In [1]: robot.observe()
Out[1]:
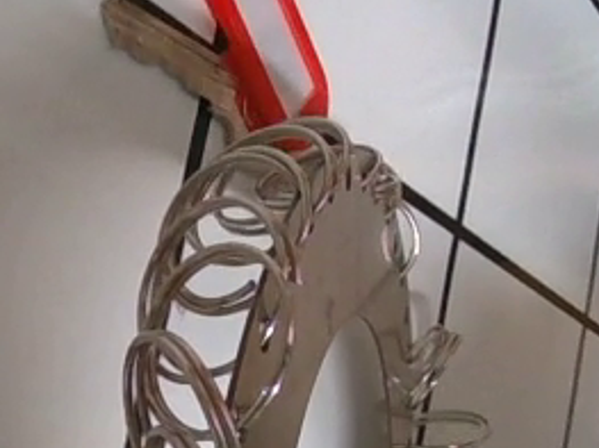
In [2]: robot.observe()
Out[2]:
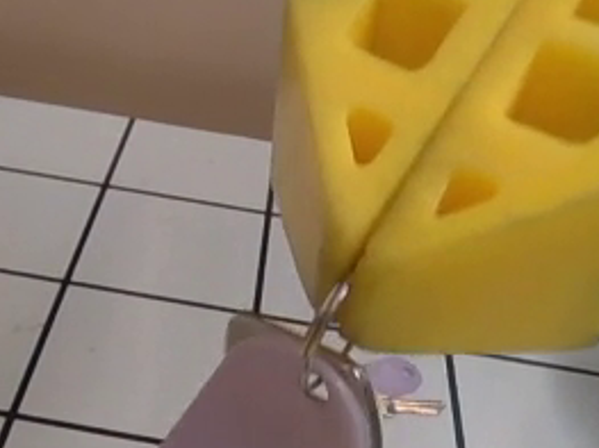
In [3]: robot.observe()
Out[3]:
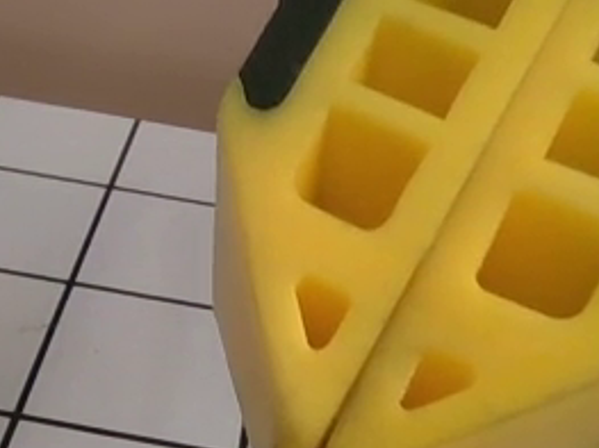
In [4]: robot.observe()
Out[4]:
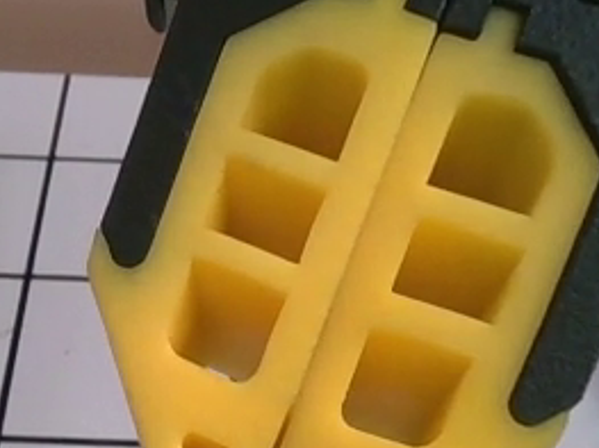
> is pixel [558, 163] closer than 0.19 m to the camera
yes
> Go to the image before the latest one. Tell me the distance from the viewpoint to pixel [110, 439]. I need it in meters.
0.373 m
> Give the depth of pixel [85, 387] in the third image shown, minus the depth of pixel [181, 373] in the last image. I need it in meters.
0.306 m
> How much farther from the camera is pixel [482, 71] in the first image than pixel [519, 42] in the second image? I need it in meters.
0.154 m
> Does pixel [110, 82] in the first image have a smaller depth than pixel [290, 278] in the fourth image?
no
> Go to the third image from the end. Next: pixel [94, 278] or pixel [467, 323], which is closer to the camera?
pixel [467, 323]
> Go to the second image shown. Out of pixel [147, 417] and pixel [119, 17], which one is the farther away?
pixel [119, 17]
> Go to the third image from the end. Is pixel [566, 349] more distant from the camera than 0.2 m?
no
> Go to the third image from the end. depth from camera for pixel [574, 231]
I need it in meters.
0.096 m
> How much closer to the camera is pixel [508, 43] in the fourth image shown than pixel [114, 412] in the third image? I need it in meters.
0.293 m
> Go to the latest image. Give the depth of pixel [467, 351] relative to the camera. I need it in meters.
0.090 m
